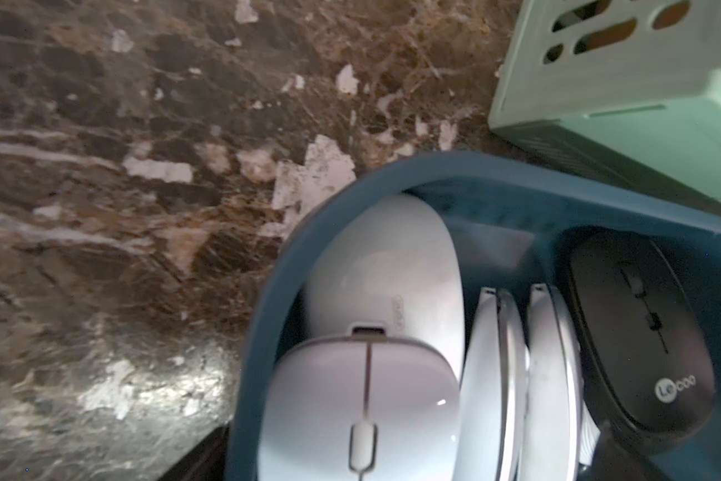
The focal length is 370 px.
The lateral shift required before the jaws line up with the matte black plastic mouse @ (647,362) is 10 cm to the right.
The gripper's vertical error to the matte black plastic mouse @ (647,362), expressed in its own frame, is 3 cm down.
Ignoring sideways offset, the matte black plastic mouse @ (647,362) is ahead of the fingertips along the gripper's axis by 5 cm.
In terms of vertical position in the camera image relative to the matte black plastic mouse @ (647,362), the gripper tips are further down.
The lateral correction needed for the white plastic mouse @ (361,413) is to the left.
